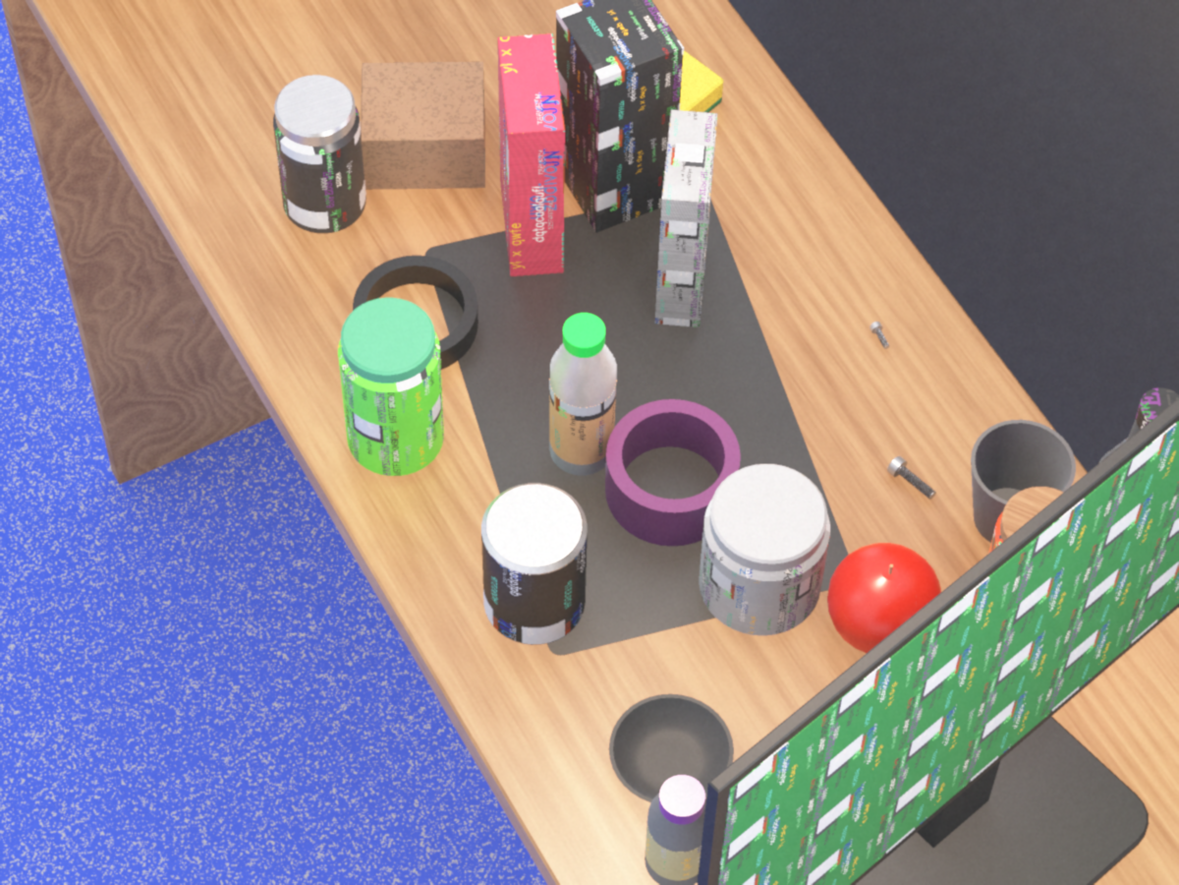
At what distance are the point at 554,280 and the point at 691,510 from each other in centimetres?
26.4

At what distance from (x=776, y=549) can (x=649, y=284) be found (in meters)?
0.330

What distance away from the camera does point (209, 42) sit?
2386 mm

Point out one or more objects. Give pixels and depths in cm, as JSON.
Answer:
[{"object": "bowl", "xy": [668, 743], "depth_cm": 203.8}, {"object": "bolt", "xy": [878, 332], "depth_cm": 222.9}]

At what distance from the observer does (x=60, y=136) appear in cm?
264.1

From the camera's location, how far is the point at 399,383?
2.058m

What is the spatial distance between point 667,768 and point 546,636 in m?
0.132

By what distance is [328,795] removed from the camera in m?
2.934

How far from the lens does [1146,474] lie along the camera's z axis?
66.93 inches

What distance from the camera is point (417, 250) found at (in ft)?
7.462

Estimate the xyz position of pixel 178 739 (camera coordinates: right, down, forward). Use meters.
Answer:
(-0.423, 0.306, 2.965)

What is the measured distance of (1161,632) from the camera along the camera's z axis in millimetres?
2097

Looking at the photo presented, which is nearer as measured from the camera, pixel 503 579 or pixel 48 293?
pixel 503 579

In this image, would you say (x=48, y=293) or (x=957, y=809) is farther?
(x=48, y=293)

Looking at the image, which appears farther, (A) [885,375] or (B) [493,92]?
(B) [493,92]

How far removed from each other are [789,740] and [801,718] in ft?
0.046

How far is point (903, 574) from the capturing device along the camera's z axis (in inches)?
80.08

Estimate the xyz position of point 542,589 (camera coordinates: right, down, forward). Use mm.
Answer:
(-33, 103, 2013)
